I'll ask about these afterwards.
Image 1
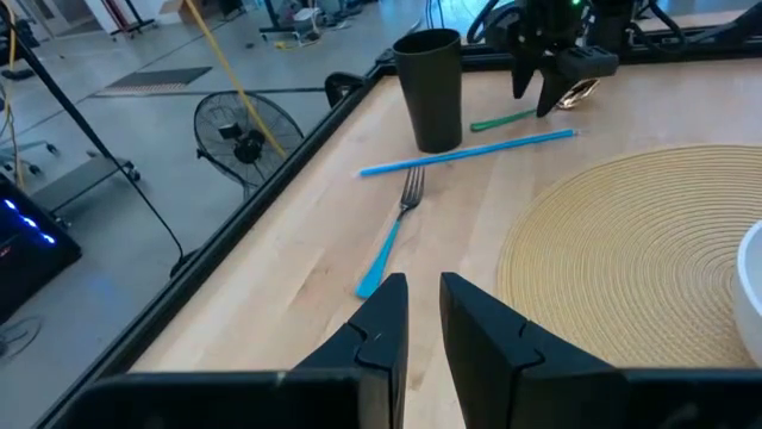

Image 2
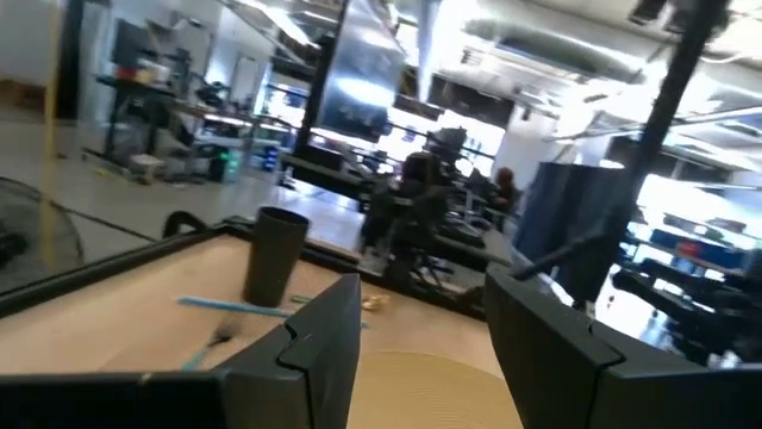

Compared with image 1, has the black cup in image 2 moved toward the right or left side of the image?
left
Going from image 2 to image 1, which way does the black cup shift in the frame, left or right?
right
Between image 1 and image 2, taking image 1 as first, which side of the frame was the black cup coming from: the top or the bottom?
the top
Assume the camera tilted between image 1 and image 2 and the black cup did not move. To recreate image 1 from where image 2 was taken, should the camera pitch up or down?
down
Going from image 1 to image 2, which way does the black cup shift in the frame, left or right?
left
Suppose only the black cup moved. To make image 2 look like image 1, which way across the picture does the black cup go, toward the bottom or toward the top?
toward the top
